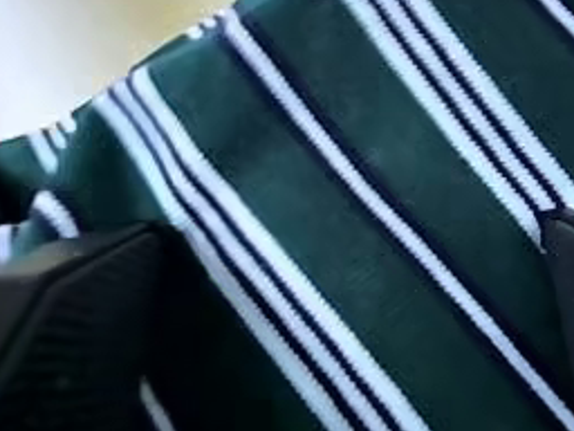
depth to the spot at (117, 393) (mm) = 90
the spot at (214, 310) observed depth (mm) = 103
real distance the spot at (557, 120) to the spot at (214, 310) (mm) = 59
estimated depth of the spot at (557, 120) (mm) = 99
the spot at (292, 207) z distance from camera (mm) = 105
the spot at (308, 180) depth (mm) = 106
